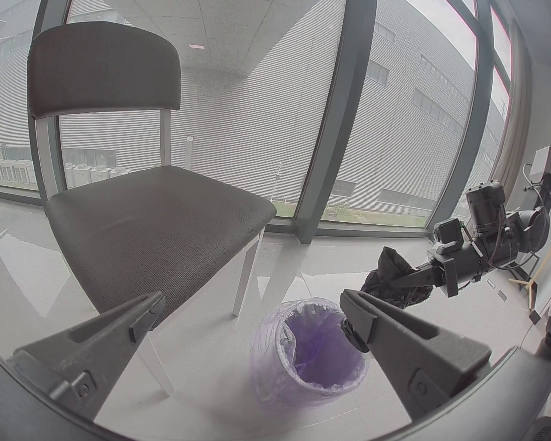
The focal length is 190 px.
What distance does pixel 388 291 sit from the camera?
0.278 m

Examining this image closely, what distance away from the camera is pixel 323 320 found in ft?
1.565

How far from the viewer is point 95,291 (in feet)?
0.520

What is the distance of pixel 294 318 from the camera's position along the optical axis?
1.508 feet

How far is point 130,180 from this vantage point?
364 millimetres
